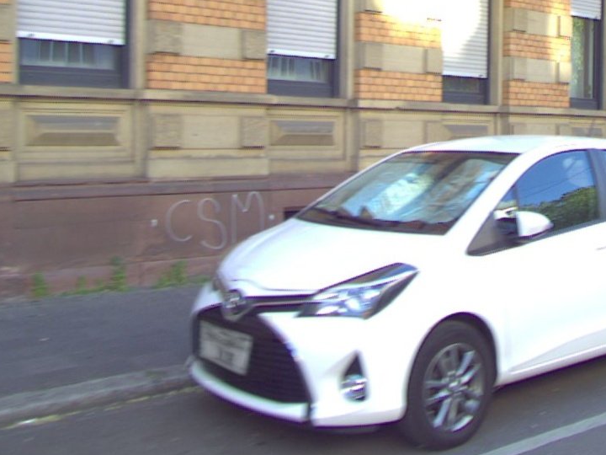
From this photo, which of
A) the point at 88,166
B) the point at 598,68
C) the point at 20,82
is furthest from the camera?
the point at 598,68

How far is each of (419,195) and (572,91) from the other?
26.7 feet

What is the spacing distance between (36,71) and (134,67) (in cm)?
86

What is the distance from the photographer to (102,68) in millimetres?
7814

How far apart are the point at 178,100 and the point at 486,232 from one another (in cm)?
430

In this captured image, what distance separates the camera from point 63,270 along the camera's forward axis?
7.39 meters

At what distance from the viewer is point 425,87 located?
31.5ft

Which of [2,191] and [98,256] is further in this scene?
[98,256]

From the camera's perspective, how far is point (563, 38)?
10926 millimetres

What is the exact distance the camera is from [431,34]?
958cm

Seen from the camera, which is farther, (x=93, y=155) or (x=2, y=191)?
(x=93, y=155)

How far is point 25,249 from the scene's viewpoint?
7.17 metres

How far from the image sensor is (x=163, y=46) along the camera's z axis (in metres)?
7.73

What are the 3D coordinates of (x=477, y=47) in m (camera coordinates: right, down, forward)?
(2.25, -2.22, 10.44)

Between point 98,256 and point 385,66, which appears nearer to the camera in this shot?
point 98,256

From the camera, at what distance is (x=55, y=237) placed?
7.87 m

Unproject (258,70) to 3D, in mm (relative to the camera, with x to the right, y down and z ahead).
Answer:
(-441, -1518, 8349)

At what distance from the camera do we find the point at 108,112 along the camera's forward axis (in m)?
7.74

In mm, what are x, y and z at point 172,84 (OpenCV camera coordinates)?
(-1202, -1290, 7848)

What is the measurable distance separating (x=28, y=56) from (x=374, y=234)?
4.59 meters

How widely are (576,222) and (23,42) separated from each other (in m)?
5.21

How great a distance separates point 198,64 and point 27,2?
1.58m

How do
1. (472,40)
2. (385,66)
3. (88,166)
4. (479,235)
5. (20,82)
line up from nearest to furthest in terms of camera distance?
(479,235), (20,82), (88,166), (385,66), (472,40)
